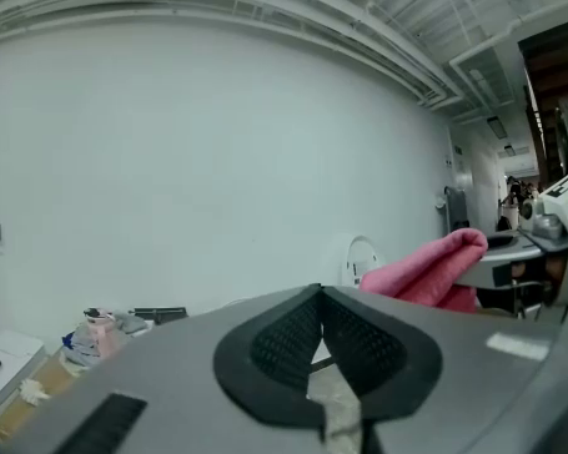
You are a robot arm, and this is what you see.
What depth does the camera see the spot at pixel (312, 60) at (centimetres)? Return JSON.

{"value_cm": 117.7}

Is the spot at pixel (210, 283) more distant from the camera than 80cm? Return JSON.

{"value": true}

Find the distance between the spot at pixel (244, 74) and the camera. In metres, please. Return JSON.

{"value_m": 1.024}

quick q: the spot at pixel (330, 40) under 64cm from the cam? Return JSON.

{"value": false}

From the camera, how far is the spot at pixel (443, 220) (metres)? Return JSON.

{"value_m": 1.922}

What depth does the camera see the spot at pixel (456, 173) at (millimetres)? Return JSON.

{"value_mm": 2075}

